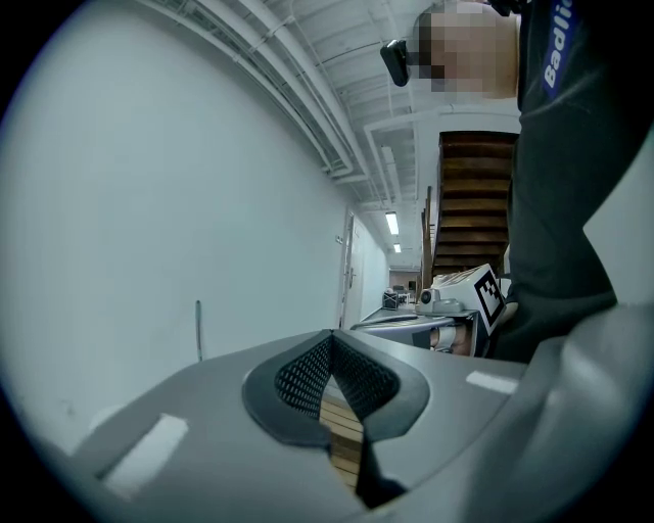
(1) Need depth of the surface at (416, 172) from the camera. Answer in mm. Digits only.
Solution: 1663
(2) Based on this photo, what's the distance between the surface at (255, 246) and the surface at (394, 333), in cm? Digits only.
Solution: 101.5
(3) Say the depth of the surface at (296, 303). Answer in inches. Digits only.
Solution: 52.2
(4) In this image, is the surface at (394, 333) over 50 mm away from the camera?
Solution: Yes.
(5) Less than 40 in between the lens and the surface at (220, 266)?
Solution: Yes.
